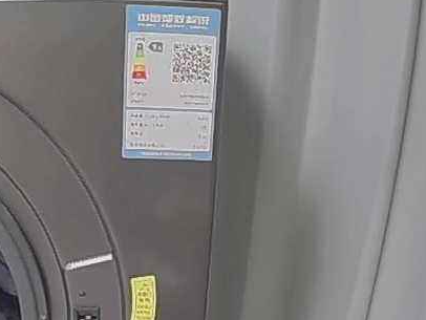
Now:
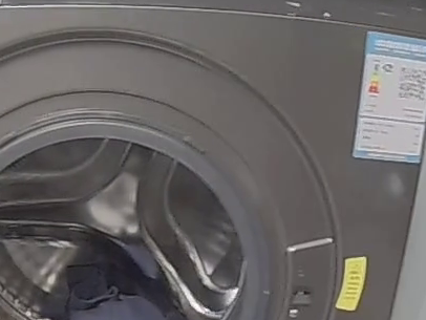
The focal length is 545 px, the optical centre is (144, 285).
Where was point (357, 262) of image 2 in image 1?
[144, 282]
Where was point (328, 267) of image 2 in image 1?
[113, 287]
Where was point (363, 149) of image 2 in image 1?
[133, 148]
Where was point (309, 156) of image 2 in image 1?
[71, 162]
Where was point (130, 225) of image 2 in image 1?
out of view
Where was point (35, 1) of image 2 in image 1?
out of view
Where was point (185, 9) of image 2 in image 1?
out of view
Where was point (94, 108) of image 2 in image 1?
out of view
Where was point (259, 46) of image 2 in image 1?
out of view
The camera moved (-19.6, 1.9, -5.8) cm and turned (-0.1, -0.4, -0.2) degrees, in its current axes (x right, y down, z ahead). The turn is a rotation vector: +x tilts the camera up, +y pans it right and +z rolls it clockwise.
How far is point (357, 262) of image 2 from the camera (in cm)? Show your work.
Match in image 1: (144, 282)
Lens distortion: too large to triangulate
Depth by eye ≈ 49.4 cm
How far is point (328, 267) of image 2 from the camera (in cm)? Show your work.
Match in image 1: (113, 287)
Lens distortion: too large to triangulate
Depth by eye ≈ 50.3 cm
